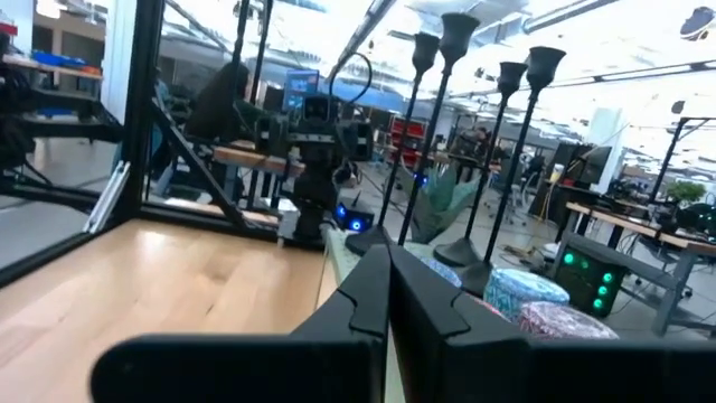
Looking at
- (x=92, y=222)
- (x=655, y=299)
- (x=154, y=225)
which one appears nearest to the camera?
(x=92, y=222)

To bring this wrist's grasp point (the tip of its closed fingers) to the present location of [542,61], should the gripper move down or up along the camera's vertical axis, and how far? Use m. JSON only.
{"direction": "up", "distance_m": 0.143}

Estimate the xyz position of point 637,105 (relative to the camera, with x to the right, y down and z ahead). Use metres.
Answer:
(3.218, -1.065, 4.115)

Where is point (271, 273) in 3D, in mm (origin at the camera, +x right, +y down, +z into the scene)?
(-142, 125, 607)

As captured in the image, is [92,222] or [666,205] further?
[666,205]

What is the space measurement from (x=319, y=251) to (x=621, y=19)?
14.975ft

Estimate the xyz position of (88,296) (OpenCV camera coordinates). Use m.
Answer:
(-0.322, 0.117, 0.433)

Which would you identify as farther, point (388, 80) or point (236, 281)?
point (388, 80)

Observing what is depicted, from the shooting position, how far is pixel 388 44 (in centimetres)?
466.0

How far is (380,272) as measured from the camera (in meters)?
0.085

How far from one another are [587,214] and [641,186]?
0.698 m

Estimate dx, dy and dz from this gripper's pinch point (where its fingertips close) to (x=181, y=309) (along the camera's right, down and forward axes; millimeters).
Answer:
(-227, 119, 339)

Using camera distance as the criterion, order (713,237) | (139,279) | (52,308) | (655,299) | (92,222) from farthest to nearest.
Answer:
(655,299) → (713,237) → (92,222) → (139,279) → (52,308)

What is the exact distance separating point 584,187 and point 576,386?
428.4 centimetres

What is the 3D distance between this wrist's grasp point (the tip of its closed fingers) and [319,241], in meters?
0.660

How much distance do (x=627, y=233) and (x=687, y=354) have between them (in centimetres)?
425.5

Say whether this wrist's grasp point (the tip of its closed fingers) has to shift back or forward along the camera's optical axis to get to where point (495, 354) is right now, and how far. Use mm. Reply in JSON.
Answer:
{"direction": "back", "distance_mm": 68}

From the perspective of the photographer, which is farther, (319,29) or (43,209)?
(319,29)

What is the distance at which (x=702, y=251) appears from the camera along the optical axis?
2.466 m

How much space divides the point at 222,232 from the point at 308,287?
10.18 inches

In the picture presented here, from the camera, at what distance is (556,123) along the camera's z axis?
4.668 m

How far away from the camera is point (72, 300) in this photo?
419mm

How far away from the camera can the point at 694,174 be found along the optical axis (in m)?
3.467

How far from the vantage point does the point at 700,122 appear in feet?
10.985

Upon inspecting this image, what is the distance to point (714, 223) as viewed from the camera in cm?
272.0

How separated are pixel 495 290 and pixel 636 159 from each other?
15.667 feet

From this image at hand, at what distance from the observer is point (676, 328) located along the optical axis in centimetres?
294.2
